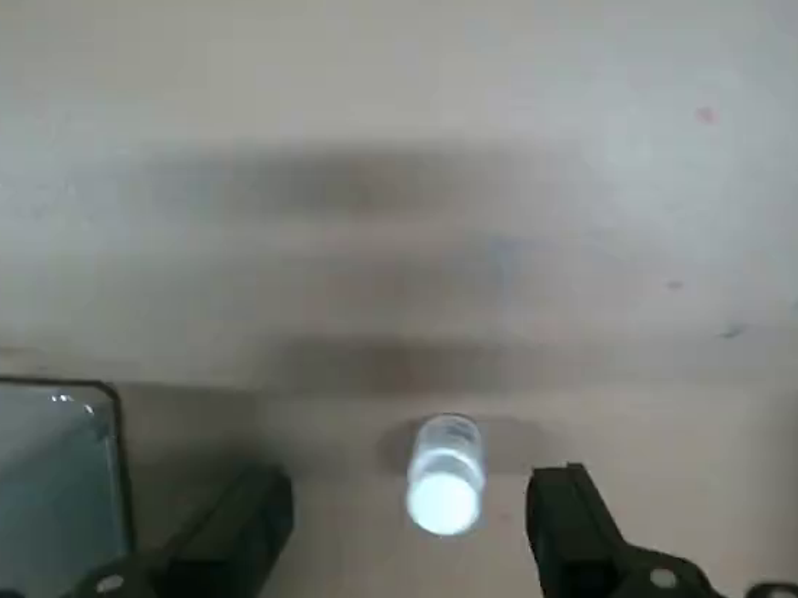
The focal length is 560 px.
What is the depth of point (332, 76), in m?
0.254
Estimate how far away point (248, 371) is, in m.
0.290
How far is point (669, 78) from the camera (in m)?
0.247
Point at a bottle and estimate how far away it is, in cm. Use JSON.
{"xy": [445, 477], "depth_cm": 23.6}
